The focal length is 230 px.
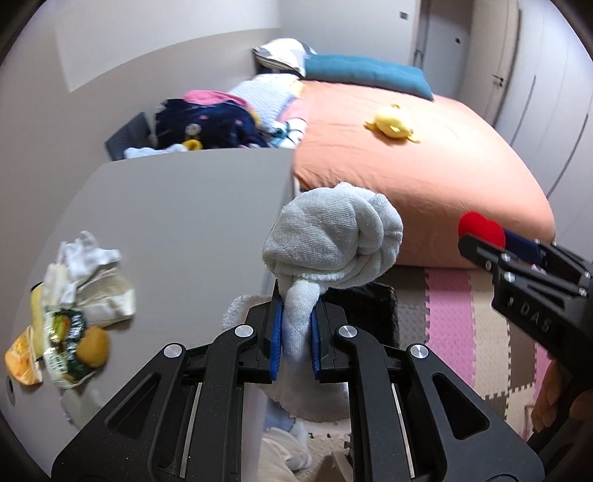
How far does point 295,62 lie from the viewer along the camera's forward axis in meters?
1.342

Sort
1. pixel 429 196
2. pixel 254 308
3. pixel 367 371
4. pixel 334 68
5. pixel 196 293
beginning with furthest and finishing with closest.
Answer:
pixel 334 68, pixel 429 196, pixel 196 293, pixel 254 308, pixel 367 371

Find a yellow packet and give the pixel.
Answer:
[20,363]

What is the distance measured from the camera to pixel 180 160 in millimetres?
351

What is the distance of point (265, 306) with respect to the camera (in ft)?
0.329

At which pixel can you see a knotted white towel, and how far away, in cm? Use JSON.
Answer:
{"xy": [333, 244], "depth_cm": 10.0}

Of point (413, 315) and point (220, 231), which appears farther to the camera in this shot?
point (413, 315)

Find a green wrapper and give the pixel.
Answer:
(65, 345)

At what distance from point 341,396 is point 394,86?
198.7cm

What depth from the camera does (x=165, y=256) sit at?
0.231m

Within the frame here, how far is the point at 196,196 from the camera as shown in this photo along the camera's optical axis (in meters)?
0.289

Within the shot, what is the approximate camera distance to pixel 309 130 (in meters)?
0.931

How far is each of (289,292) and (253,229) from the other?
16.4cm

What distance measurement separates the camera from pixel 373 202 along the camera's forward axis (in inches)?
4.19

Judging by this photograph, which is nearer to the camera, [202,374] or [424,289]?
[202,374]

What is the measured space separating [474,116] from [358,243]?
7.307 ft

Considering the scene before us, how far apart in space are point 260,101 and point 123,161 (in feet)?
1.952

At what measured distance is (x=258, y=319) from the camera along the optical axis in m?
0.090

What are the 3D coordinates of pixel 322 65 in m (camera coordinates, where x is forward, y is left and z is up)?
(1.403, -0.192, 1.324)

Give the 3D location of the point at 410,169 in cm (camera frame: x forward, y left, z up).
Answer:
(78.6, -43.9, 26.0)
